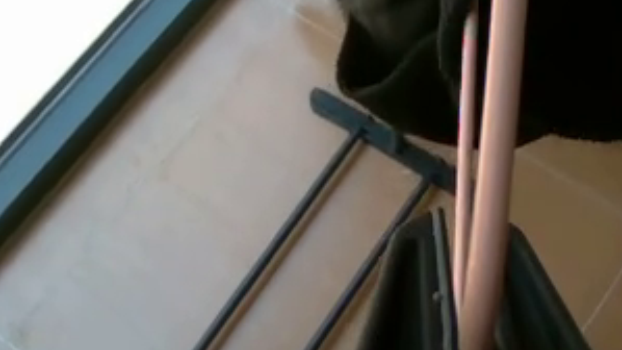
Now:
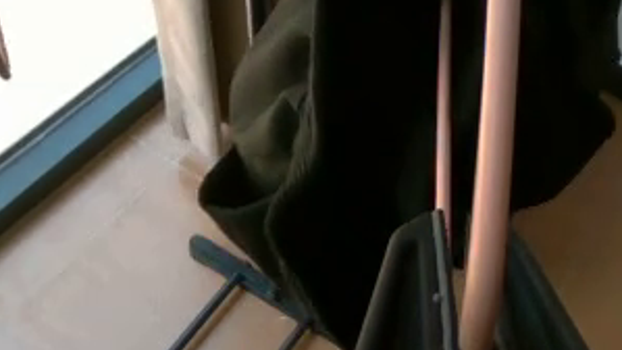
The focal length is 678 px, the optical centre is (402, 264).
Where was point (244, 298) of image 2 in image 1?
[367, 152]
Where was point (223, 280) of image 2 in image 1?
[346, 134]
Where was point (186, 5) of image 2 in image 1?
out of view
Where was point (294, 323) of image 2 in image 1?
[418, 178]
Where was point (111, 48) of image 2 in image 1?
out of view
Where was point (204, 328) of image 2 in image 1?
[330, 184]
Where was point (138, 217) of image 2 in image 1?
[258, 70]
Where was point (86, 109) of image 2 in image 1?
out of view
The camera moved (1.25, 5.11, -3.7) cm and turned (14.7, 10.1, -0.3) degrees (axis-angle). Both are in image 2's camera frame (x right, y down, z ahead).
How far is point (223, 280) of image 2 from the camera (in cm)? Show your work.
In image 1: (346, 134)
Lens distortion: small
Without the rotation = (346, 134) rotated by (-14.7, -10.1, 0.3) degrees = (224, 308)
Disparity in y = 308 - 280 = 28 px
Pixels from centre = 308 - 264 = 44 px
Depth = (focal length * move down - pixels from centre * move ahead) / disparity = (678 * 5.11 - 44 * (-3.7)) / 28 = (3464.58 - (-162.8)) / 28 = 3627.38 / 28 = 129.5 cm
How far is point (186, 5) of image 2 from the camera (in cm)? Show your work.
In image 1: out of view, so can't triangulate
Depth ~ 111.1 cm
